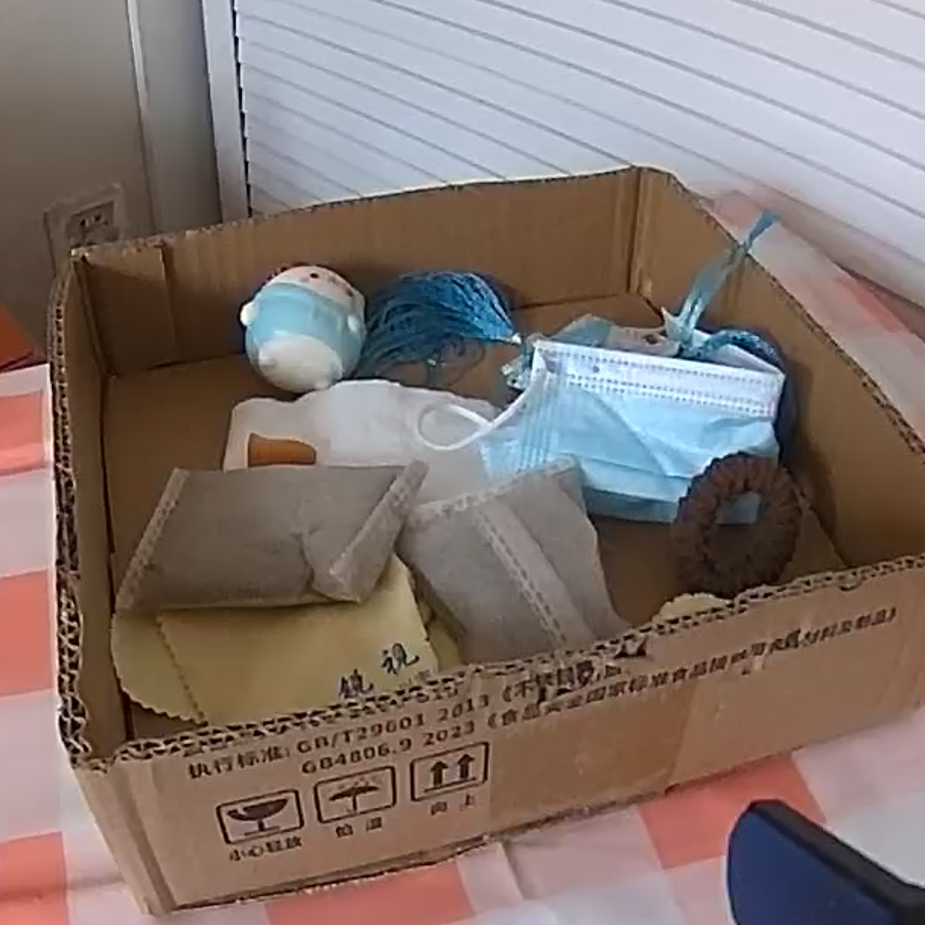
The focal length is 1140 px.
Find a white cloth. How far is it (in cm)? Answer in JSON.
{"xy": [359, 426], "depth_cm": 40.6}
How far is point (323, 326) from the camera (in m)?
0.416
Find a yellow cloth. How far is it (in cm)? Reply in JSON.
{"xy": [276, 662], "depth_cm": 33.1}
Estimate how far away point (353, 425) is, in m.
0.406
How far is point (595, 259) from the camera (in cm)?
48.3
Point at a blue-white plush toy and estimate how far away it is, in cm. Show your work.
Pixel: (306, 320)
Endpoints: (293, 268), (317, 389)
Size in the image = √((317 - 293)² + (389 - 268)²) = 123 px
True size ≈ 4.7 cm
Distance from the camera = focal length × true size / size in the image = 1140 × 4.7 / 123 = 43.6 cm
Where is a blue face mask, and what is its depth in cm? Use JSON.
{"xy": [641, 419], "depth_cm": 37.2}
